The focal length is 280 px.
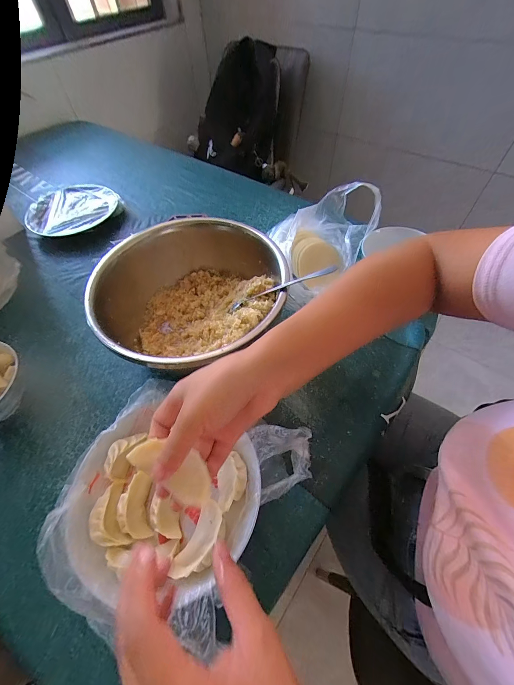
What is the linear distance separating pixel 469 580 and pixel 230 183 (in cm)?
76.2

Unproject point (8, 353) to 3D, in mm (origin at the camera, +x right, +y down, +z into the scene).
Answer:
(-331, 14, 379)

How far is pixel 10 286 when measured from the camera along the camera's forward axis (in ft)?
1.65

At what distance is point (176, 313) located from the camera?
1.493 feet

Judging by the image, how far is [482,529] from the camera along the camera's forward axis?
200 millimetres

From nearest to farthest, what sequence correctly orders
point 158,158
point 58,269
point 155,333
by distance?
1. point 155,333
2. point 58,269
3. point 158,158

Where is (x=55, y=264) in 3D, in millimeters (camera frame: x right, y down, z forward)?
(-393, -152, 555)

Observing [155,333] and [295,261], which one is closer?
[155,333]

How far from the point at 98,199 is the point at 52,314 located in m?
0.32

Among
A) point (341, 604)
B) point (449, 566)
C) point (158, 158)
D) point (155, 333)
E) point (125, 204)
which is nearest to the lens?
point (449, 566)

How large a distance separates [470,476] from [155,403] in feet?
1.06

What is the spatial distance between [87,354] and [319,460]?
371 mm

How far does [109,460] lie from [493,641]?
1.118ft

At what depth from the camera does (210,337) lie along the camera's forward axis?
37.6 centimetres

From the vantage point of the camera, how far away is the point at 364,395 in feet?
1.27

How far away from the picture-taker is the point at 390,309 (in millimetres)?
266

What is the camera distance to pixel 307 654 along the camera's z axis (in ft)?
2.48

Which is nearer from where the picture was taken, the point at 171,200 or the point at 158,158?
the point at 171,200

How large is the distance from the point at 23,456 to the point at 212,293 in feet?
1.10

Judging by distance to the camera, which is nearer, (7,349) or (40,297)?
(7,349)

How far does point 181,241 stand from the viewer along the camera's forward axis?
1.481 feet

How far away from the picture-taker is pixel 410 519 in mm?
388

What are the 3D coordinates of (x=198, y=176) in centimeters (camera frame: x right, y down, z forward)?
(-14.7, -41.4, 70.9)
